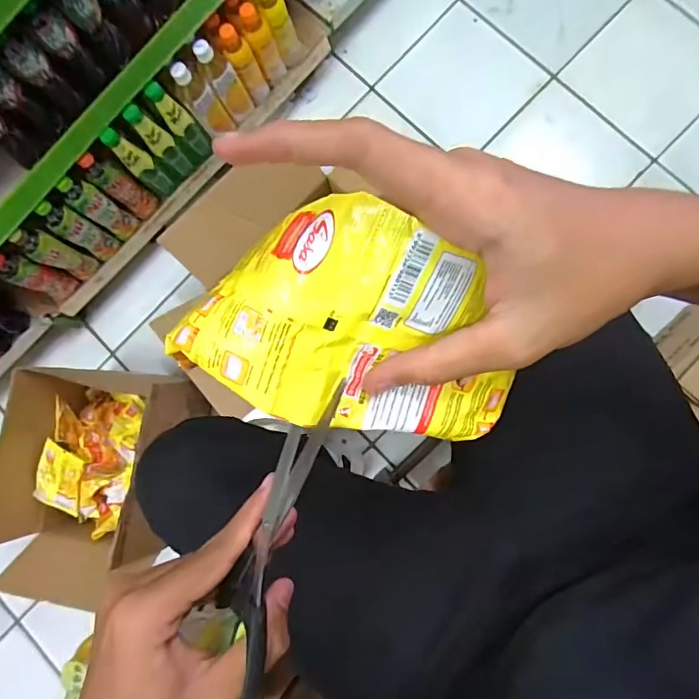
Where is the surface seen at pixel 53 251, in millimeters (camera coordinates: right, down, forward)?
(-588, -194, 932)

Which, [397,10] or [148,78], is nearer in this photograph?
[148,78]

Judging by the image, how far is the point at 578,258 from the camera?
6.75 inches

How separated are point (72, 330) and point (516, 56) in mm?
1291

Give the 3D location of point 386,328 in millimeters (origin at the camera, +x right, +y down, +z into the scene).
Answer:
(16, -9, 197)

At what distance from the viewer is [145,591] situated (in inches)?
8.85

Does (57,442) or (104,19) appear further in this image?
(57,442)

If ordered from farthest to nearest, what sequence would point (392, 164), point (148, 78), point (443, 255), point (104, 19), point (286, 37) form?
point (286, 37) > point (148, 78) > point (104, 19) > point (443, 255) > point (392, 164)

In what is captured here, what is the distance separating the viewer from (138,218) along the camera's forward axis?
1045 mm

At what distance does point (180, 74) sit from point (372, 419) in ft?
3.017

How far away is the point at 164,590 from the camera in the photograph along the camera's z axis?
0.746 feet

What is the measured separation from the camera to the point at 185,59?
915mm

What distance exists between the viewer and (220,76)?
0.926m

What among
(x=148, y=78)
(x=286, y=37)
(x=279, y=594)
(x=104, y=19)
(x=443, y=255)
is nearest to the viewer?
(x=443, y=255)

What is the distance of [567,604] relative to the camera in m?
0.331

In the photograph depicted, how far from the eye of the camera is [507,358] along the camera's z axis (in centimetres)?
18.4

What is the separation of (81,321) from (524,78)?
1.257m

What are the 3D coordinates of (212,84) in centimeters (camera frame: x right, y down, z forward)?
(-27.1, -52.4, 93.1)

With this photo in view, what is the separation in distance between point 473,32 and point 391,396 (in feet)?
4.220

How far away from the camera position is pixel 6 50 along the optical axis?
676mm

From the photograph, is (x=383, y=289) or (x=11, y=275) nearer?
(x=383, y=289)

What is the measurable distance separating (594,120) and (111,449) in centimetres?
130.5

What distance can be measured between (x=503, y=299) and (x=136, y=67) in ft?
3.036
